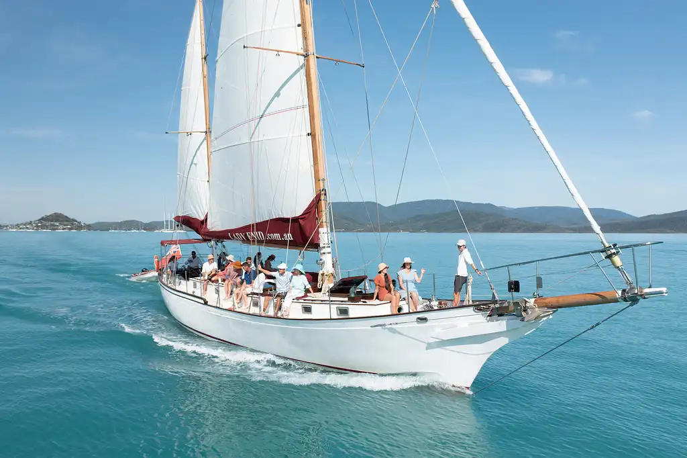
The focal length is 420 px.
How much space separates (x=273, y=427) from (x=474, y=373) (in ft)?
16.7

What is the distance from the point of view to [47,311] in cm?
2088

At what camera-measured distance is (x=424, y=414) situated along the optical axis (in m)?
9.91

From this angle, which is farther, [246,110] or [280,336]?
[246,110]

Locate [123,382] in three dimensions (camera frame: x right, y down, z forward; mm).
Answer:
(-6294, 4391, 11938)

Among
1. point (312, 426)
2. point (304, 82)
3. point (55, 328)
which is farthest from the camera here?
point (55, 328)

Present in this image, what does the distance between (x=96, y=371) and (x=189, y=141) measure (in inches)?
567

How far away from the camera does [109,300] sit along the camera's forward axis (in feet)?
81.9

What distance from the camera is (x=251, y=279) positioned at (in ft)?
49.1

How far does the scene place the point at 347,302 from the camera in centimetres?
1148

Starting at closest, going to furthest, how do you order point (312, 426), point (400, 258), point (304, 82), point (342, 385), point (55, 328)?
point (312, 426)
point (342, 385)
point (304, 82)
point (55, 328)
point (400, 258)

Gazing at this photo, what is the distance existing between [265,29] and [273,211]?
6.49 metres

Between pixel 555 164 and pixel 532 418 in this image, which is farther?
pixel 532 418

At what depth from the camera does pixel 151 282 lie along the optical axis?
33.3m

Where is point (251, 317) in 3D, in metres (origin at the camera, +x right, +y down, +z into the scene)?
(-2.87, 2.75, 12.98)

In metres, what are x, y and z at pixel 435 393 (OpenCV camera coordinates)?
(2.37, 4.25, 10.80)

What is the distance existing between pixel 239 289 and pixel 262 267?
8.29 feet

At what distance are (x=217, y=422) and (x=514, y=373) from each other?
9386 mm

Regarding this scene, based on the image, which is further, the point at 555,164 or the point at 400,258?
the point at 400,258

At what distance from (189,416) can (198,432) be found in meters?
0.81

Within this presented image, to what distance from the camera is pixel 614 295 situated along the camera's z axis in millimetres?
7762

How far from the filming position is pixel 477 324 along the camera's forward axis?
9.74m

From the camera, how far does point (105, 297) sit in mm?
26078
